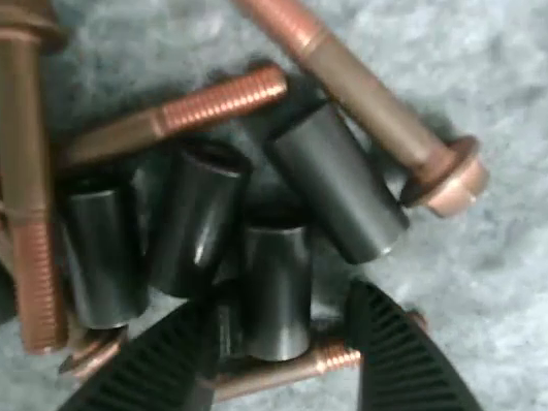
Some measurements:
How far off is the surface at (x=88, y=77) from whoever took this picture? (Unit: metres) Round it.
It's about 0.10 m away.
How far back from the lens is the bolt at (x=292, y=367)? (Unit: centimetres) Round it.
Depth: 12 cm.
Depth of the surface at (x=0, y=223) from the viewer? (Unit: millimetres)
110 mm from the camera.
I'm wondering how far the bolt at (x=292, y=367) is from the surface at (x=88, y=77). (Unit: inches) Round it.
That's roughly 3 in.
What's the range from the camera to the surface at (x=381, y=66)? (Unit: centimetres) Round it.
The camera is 10 cm from the surface at (x=381, y=66).
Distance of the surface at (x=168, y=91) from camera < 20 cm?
Yes.
